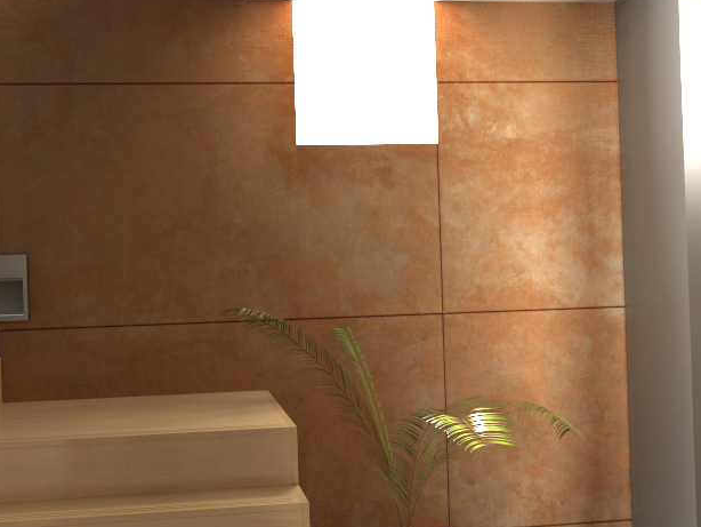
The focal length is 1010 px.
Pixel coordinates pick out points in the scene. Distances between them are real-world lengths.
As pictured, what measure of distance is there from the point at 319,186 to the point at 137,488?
1583 mm

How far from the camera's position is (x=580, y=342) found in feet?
14.3

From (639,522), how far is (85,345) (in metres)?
2.43

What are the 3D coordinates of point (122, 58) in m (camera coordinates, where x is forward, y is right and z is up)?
(4.05, -0.92, 0.82)

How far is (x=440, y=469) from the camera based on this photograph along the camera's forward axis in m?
4.25

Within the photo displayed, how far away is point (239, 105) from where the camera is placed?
412 cm

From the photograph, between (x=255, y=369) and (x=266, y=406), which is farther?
(x=255, y=369)

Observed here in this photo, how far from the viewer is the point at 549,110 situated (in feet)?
14.3

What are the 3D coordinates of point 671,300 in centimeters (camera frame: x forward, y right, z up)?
(398, 125, -14)

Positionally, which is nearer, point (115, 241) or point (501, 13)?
point (115, 241)

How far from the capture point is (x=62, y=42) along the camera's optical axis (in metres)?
4.01

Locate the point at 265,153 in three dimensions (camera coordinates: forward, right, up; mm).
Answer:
(4141, -349, 449)

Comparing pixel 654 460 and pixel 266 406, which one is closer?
pixel 266 406

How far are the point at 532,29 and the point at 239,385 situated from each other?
1.95 m

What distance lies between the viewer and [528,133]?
14.2ft

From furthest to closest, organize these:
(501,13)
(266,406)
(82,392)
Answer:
(501,13) > (82,392) > (266,406)

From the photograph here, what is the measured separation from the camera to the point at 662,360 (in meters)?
4.07

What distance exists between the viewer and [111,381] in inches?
158

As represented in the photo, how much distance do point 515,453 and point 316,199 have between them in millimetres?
1363

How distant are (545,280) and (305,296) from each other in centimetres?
103

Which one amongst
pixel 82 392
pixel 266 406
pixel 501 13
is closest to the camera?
pixel 266 406

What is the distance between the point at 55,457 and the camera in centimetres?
302

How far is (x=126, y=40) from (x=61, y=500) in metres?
1.91
